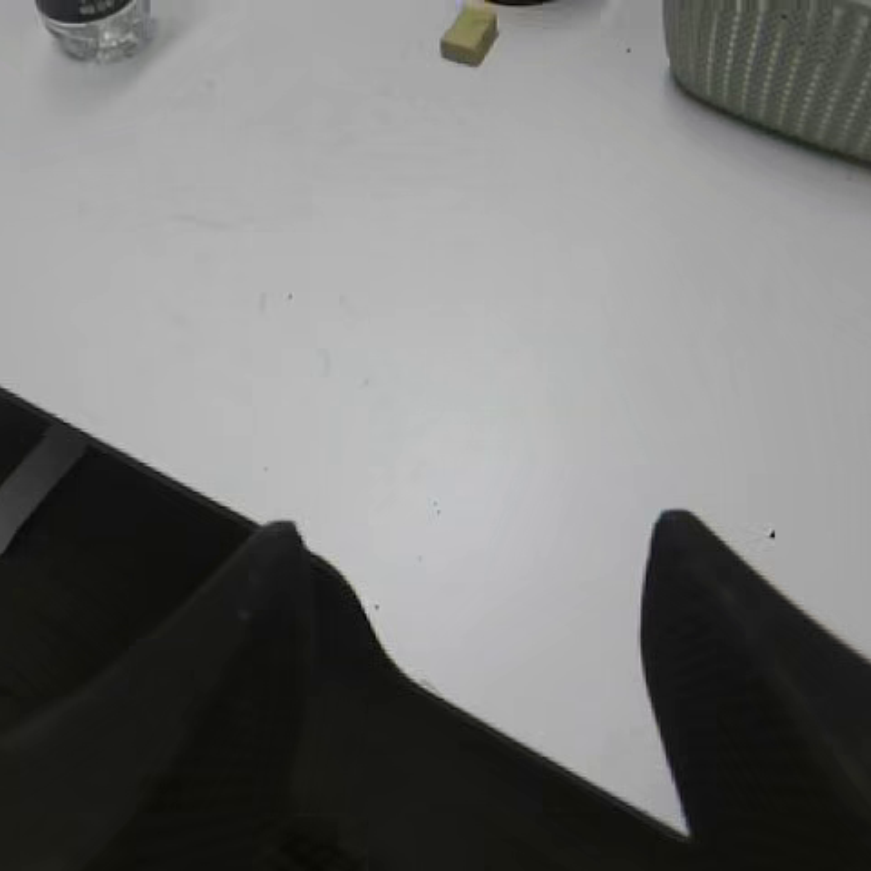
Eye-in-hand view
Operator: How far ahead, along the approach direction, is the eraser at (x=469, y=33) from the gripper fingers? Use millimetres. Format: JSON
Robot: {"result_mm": 432}
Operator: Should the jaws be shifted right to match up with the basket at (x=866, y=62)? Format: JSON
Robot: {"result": true}
